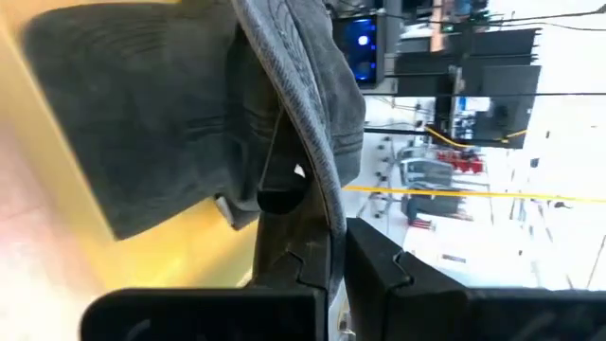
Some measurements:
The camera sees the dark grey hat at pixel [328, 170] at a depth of 0.09 m.
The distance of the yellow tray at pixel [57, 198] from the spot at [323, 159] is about 0.20 m.
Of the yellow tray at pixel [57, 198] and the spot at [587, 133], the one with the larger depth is the spot at [587, 133].
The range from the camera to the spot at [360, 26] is 2.05 m.
